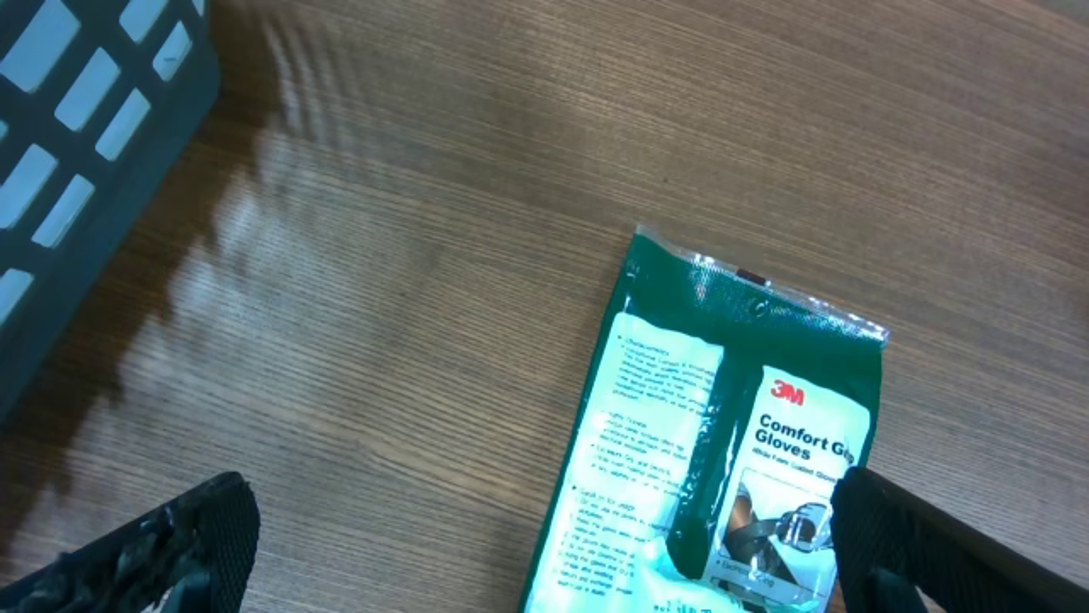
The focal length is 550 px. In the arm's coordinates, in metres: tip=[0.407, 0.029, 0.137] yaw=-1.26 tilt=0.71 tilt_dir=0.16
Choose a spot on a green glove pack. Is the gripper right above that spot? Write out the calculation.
Green glove pack: pixel (727, 419)
Where the gripper would land: (499, 467)
Offset right in the picture: about 0.097 m
Offset up in the picture: about 0.021 m
Picture right, in the arm's axes = (cos(yaw), sin(yaw)) = (cos(-1.26), sin(-1.26)) = (0.306, -0.952)
Picture up, in the arm's axes = (-sin(yaw), cos(yaw)) = (0.952, 0.306)
Move = offset right * picture right + offset up * picture up = 0.097 * (0.306, -0.952) + 0.021 * (0.952, 0.306) = (0.050, -0.086) m
New position = tip + move = (0.407, 0.029) + (0.050, -0.086) = (0.457, -0.057) m
Distance to move = sqrt(0.050^2 + (-0.086)^2) = 0.099 m
Lined up (within 0.02 m)? 0.099 >= 0.02, so no
